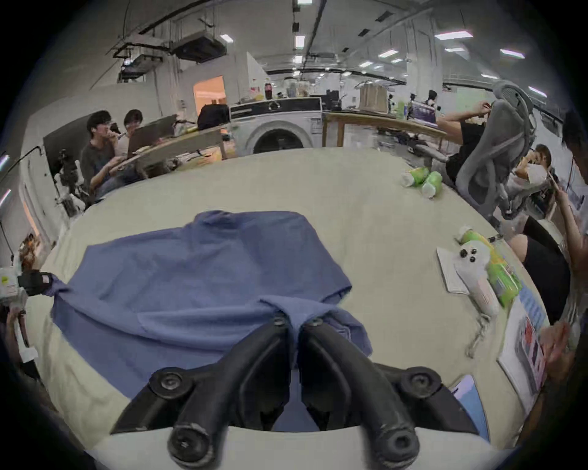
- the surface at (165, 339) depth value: 5 inches
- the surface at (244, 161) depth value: 28 inches
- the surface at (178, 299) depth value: 7 inches
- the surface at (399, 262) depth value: 9 inches
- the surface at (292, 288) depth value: 8 inches
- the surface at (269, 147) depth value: 43 inches
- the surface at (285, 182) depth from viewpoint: 18 inches
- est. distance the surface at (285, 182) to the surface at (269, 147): 31 inches
